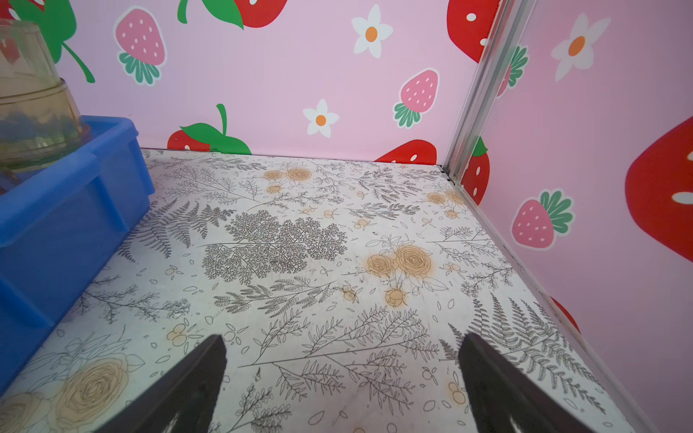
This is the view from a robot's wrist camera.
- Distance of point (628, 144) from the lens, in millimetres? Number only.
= 232
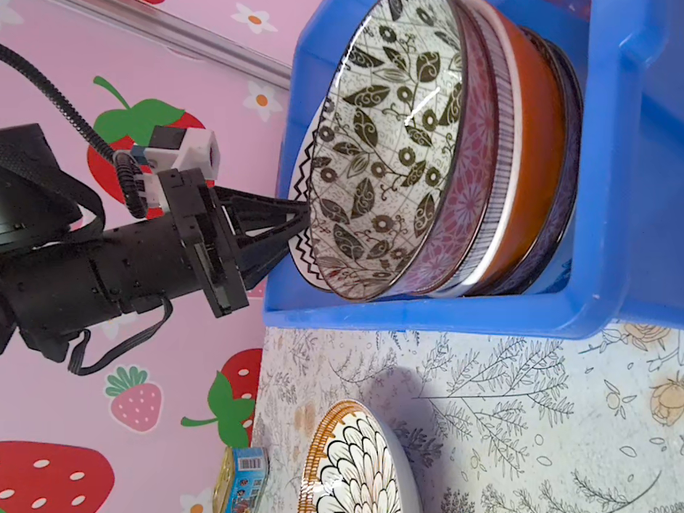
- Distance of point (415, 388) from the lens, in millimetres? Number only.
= 385
